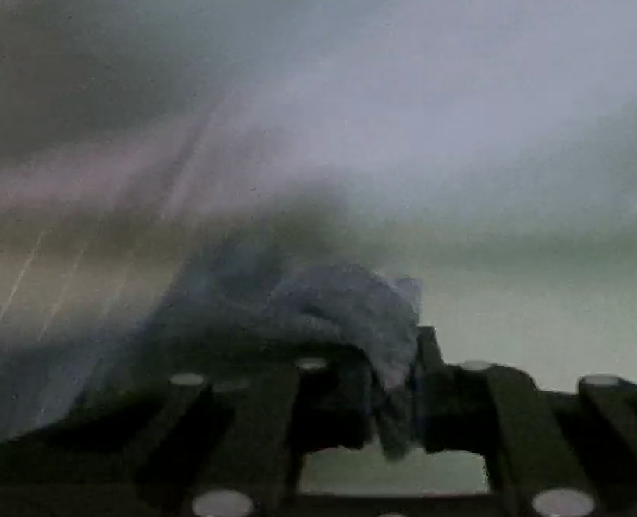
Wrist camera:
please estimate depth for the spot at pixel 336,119 The camera is 0.331m from the spot at pixel 336,119.
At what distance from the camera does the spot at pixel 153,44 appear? Close to 0.314m.
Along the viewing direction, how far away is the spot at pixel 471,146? I'd say 0.329m.
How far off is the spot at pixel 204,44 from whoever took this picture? The spot at pixel 204,44 sits about 0.312m away.
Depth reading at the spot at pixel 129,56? The spot at pixel 129,56 sits about 0.319m away.
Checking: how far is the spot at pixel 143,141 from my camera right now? Somewhere near 0.354m.
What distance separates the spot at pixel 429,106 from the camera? The spot at pixel 429,106 sits about 0.316m away.
